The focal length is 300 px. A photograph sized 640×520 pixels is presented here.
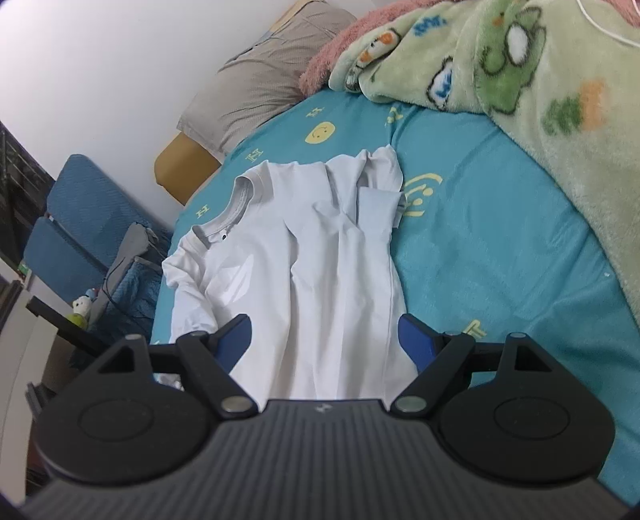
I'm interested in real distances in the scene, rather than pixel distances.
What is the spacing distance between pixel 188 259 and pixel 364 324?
406 millimetres

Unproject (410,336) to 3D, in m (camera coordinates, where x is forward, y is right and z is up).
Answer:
(0.120, 0.037, -0.038)

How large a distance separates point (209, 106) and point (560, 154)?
94.1cm

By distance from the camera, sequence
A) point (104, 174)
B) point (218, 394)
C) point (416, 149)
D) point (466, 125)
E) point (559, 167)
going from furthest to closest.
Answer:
1. point (104, 174)
2. point (416, 149)
3. point (466, 125)
4. point (559, 167)
5. point (218, 394)

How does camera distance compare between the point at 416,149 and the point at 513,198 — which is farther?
the point at 416,149

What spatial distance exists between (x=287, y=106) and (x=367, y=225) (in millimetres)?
678

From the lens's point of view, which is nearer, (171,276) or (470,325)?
(470,325)

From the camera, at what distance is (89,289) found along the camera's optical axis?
1.099 metres

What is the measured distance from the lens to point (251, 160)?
0.727 m

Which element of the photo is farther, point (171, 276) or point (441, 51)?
point (171, 276)

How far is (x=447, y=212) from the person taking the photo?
0.292 m

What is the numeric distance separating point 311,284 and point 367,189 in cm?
13.4

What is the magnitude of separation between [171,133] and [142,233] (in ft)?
1.357

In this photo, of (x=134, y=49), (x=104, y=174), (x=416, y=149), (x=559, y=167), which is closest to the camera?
(x=559, y=167)

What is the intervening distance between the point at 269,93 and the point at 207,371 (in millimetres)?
907

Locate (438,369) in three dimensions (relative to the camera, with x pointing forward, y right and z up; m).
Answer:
(0.071, 0.030, -0.032)

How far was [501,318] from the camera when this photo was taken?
0.636 feet

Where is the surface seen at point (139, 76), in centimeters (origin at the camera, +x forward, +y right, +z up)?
(83.1, -71.2, 66.1)

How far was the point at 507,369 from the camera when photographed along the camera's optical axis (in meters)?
0.064

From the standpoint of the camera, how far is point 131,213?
1.105m

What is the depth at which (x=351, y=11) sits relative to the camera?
2.938 feet

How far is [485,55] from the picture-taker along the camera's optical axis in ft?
0.856

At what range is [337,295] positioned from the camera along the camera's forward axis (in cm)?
28.0
